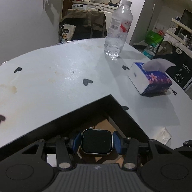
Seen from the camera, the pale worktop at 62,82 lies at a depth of 26.6 centimeters.
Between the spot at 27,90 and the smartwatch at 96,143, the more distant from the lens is the spot at 27,90.
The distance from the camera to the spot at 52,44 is 92.5 centimeters.
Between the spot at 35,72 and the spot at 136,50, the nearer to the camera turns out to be the spot at 35,72.
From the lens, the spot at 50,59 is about 32.6 centimeters away.
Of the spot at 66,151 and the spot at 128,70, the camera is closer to the spot at 66,151.
